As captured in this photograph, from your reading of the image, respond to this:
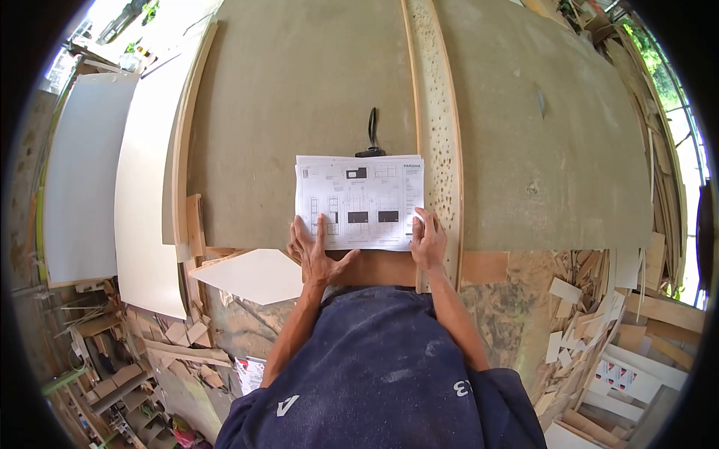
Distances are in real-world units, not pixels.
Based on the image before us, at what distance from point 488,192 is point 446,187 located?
0.422ft

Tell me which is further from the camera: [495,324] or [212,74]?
[495,324]

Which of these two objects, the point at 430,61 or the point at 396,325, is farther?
the point at 430,61

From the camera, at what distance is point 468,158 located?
54.2 centimetres

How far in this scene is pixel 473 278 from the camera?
1.838 feet

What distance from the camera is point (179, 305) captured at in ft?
4.066

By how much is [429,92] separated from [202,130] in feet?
2.273

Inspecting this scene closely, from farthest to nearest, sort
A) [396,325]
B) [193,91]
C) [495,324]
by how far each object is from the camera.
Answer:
1. [495,324]
2. [193,91]
3. [396,325]

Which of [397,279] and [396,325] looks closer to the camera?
[396,325]

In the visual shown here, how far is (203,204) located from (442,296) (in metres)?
0.694

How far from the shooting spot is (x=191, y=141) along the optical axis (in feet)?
1.803

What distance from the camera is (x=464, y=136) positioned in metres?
0.536

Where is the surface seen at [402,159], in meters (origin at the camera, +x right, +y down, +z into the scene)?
(0.093, -0.177, 0.501)

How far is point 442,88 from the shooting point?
0.514 m

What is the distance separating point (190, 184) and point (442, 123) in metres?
0.765

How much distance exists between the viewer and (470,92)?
524mm

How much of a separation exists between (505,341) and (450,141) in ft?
4.951

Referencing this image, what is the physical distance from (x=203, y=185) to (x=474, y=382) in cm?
78.9

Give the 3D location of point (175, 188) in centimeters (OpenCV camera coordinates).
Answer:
(-54.5, -14.2, 50.5)

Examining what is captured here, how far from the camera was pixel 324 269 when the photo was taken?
525 millimetres

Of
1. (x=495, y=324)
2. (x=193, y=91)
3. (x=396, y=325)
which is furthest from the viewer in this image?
(x=495, y=324)

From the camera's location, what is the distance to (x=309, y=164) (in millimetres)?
521

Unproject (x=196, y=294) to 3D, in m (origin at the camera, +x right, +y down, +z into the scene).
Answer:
(-1.178, 0.411, 1.314)
